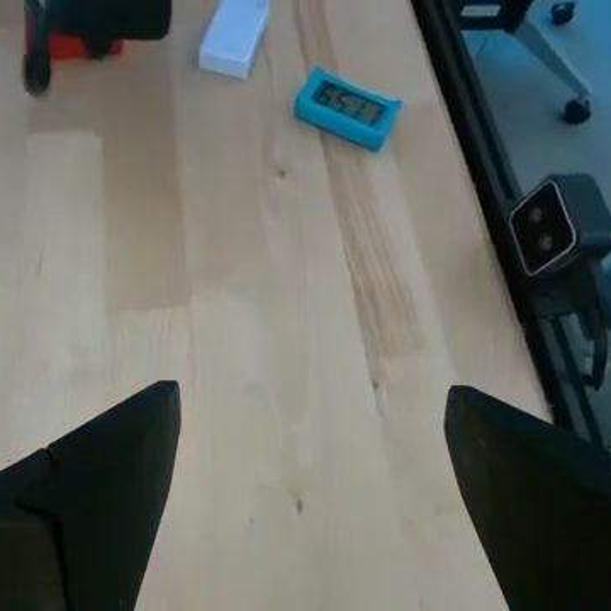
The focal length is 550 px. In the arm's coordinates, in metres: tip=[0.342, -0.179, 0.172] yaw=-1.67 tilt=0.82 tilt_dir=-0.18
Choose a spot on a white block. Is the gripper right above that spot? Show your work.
White block: at (218, 51)
Going straight down, the gripper lands at: (249, 514)
Offset right in the picture ≈ -0.026 m
Offset up in the picture ≈ 0.292 m
Picture right, in the arm's axes = (cos(yaw), sin(yaw)) = (cos(-1.67), sin(-1.67)) = (-0.099, -0.995)
Picture up, in the arm's axes = (-sin(yaw), cos(yaw)) = (0.995, -0.099)
Move = offset right × picture right + offset up × picture up = -0.026 × (-0.099, -0.995) + 0.292 × (0.995, -0.099) = (0.293, -0.003) m
Target = tip + move = (0.342, -0.179) + (0.293, -0.003) = (0.635, -0.182) m
Length of the move = √(0.293² + (-0.003)²) = 0.293 m
Lined up (within 0.02 m)? 0.293 ≥ 0.02, so no
